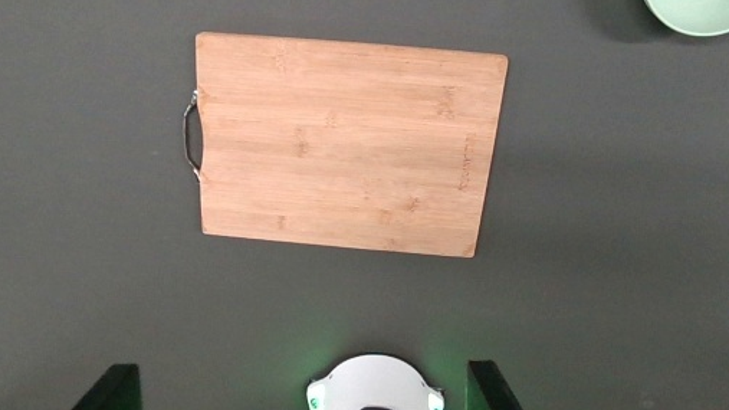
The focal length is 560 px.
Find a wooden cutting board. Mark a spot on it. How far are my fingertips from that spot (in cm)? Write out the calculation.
Where the fingertips would meet: pixel (305, 398), depth ≈ 16.4 cm
Wooden cutting board: pixel (341, 144), depth ≈ 62.5 cm
Ahead = object depth − fingertip depth = 62.5 − 16.4 = 46.1 cm
Right of the fingertips ≈ 1.1 cm
Down from the fingertips ≈ -11.0 cm
Total distance = √(ahead² + right² + down²) = √(46.1² + 1.1² + (-11.0)²) = 47.4 cm
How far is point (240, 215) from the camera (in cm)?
66.8
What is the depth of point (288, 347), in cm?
74.4
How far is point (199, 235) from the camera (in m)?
0.691
